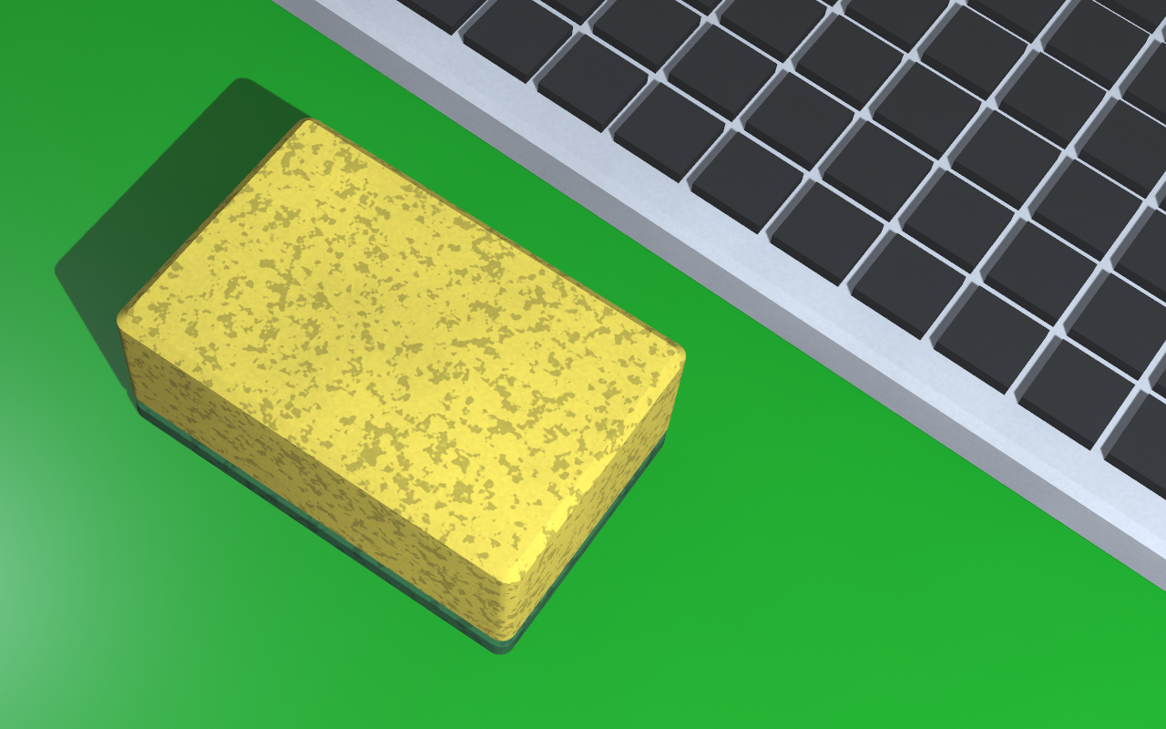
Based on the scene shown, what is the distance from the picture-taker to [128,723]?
0.361 meters

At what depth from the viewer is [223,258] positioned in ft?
1.197

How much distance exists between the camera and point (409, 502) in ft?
1.133

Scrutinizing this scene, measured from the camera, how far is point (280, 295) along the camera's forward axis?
0.362 m

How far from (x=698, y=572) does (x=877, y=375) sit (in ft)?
0.171

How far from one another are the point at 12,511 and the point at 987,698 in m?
0.182

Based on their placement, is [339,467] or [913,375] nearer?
[339,467]

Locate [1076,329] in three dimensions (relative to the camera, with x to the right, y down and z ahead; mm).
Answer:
(95, -7, 396)

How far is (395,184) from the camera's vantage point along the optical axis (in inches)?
14.77

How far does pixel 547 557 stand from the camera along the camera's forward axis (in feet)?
1.155

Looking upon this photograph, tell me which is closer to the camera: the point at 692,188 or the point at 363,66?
the point at 692,188

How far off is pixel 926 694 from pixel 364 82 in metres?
0.170

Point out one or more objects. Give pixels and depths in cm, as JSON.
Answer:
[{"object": "sponge", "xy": [401, 380], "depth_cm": 35.6}]

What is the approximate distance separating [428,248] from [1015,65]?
138mm

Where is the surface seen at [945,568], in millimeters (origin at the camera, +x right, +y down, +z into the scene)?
(68, 38, 388)

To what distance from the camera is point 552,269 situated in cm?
37.0

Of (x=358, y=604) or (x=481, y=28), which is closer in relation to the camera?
(x=358, y=604)

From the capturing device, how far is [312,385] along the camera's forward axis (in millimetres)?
354
